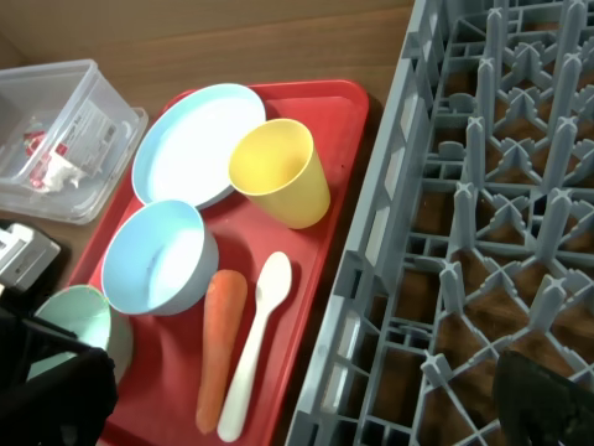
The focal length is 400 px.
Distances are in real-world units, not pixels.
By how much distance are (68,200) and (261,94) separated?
0.277m

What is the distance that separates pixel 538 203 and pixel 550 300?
113 mm

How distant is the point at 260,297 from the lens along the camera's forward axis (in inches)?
13.95

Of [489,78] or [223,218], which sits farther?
[223,218]

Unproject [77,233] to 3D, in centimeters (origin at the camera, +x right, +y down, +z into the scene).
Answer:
(-28.2, 1.4, 51.8)

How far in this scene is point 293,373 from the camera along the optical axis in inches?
12.51

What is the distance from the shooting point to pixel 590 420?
6.4 cm

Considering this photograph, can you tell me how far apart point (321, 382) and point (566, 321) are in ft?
0.583

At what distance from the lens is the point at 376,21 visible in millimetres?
483

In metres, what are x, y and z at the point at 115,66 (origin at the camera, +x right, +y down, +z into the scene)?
(-0.312, -0.269, 0.689)

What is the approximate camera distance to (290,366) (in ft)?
1.028

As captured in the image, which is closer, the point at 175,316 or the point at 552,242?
the point at 552,242

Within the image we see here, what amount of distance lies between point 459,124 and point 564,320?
182mm

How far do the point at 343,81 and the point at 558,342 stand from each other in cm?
31.5

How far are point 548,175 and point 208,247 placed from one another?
0.925 ft

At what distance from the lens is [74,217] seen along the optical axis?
1.718ft

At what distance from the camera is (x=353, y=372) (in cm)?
26.2

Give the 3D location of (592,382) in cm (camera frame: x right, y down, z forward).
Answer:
(17.3, 9.3, 23.1)

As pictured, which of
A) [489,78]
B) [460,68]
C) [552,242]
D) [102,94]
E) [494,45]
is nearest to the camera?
[552,242]

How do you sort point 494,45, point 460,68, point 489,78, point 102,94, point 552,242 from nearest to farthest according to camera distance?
point 552,242
point 489,78
point 494,45
point 460,68
point 102,94

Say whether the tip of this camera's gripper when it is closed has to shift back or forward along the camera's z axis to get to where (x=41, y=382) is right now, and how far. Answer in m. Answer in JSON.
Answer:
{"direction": "back", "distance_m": 0.021}

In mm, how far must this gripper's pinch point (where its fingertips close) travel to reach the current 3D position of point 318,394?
137

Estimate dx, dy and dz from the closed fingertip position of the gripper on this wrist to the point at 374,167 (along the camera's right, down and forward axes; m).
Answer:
(0.050, -0.071, 0.172)

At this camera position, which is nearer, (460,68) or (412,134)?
(412,134)

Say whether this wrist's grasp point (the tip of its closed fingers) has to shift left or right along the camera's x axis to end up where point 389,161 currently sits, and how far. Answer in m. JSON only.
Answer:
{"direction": "right", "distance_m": 0.064}

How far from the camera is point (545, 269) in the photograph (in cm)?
28.3

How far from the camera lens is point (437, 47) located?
366 millimetres
